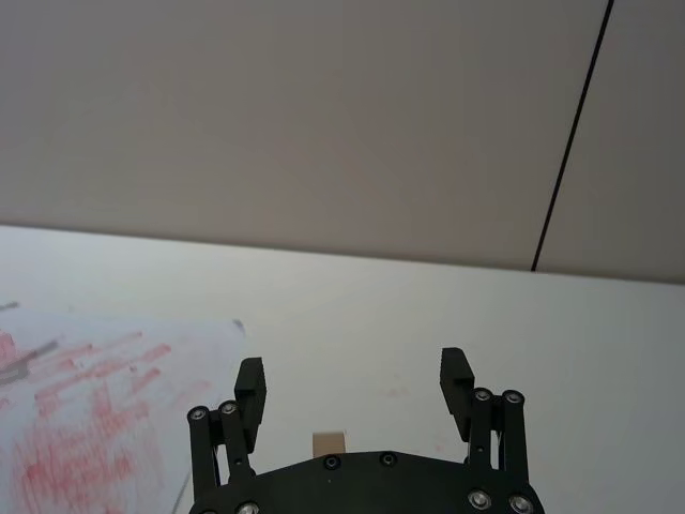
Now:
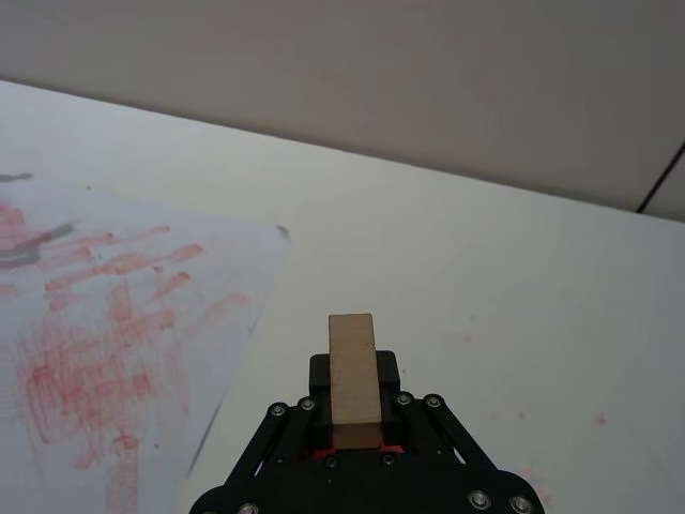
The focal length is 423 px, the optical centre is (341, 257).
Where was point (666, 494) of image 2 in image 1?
[553, 492]
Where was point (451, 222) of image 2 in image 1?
[378, 298]
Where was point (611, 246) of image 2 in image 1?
[509, 301]
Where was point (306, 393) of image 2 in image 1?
[262, 454]
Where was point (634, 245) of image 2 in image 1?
[527, 298]
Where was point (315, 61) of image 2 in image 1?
[254, 184]
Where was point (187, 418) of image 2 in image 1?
[162, 488]
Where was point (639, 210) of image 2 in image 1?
[533, 268]
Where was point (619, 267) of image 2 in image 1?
[516, 317]
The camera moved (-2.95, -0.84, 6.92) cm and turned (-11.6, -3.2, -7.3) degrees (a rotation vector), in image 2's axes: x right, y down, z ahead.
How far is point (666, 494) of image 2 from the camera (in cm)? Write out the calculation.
Match in image 1: (553, 492)
Lens distortion: small
Without the rotation = (553, 492) rotated by (11.6, 3.2, 7.3) degrees = (538, 419)
Shift in x = 538 - 666 = -128 px
Pixels from centre = 538 - 341 = 197 px
Depth = (focal length * move right - pixels from centre * move ahead) / shift = (423 * (-2.95) - 197 * 6.92) / (-128) = (-1247.85 - 1363.24) / (-128) = -2611.09 / (-128) = 20.4 cm
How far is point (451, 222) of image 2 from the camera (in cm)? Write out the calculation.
Match in image 1: (378, 298)
Lens distortion: small
Without the rotation = (378, 298) rotated by (11.6, 3.2, 7.3) degrees = (402, 218)
Shift in x = 402 - 451 = -49 px
Pixels from centre = 402 - 341 = 61 px
Depth = (focal length * move right - pixels from centre * move ahead) / shift = (423 * (-2.95) - 61 * 6.92) / (-49) = (-1247.85 - 422.12) / (-49) = -1669.97 / (-49) = 34.1 cm
